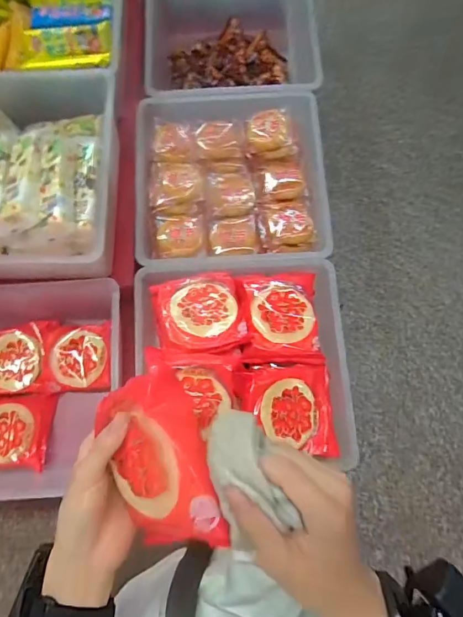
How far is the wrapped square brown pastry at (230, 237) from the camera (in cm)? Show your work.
Endpoints: (208, 235), (258, 235)
True size ≈ 8.1 cm
Size in pixels = 258 - 208 = 50 px
Focal length ≈ 410 px
Depth = focal length · true size / size in pixels = 410 · 8.1 / 50 = 66.4 cm
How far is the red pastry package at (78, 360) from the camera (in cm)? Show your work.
Endpoints: (78, 325), (78, 391)
True size ≈ 11.2 cm
Size in pixels = 391 - 325 = 66 px
Depth = focal length · true size / size in pixels = 410 · 11.2 / 66 = 69.6 cm
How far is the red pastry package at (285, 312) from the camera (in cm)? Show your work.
Endpoints: (279, 273), (279, 363)
True size ≈ 13.3 cm
Size in pixels = 363 - 273 = 90 px
Depth = focal length · true size / size in pixels = 410 · 13.3 / 90 = 60.6 cm
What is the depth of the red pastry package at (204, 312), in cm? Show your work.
Endpoints: (154, 314), (243, 314)
True size ≈ 12.7 cm
Size in pixels = 243 - 154 = 89 px
Depth = focal length · true size / size in pixels = 410 · 12.7 / 89 = 58.5 cm
